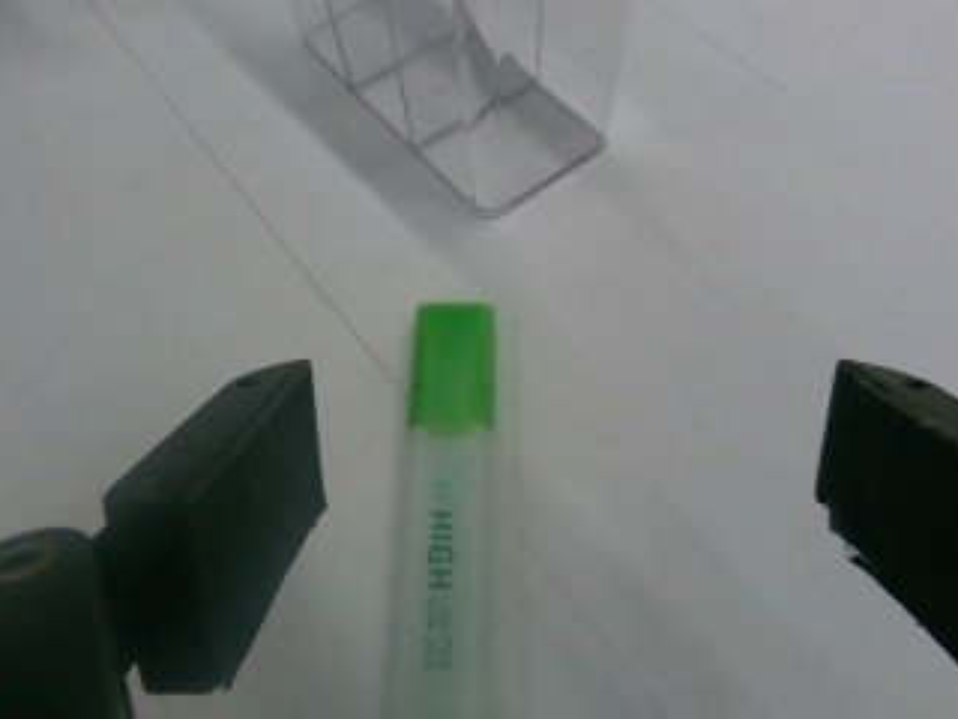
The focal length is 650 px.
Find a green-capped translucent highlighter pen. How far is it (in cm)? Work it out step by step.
Position in the image: (447, 495)
Edge pixels: (402, 510), (488, 511)
Size in the image = √((488 − 402)² + (511 − 510)²) = 86 px
True size ≈ 2.2 cm
Distance = focal length × true size ÷ size in the image = 650 × 2.2 ÷ 86 = 16.6 cm
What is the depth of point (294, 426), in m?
0.088
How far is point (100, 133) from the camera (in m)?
0.244
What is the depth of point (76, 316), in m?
0.207
